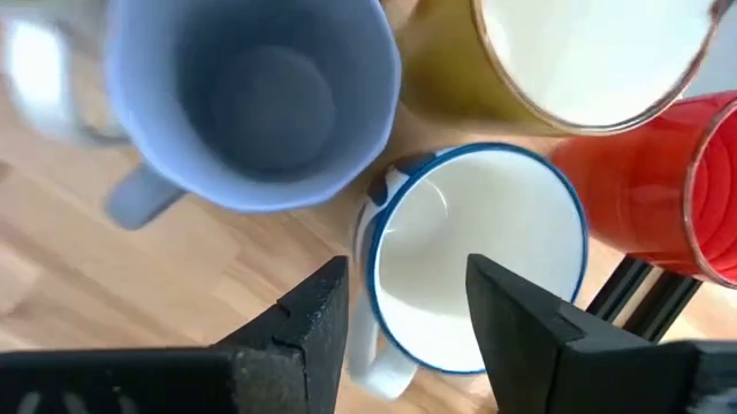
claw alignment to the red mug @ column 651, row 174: 11 cm right, 1 cm up.
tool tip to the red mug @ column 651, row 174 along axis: 7 cm.
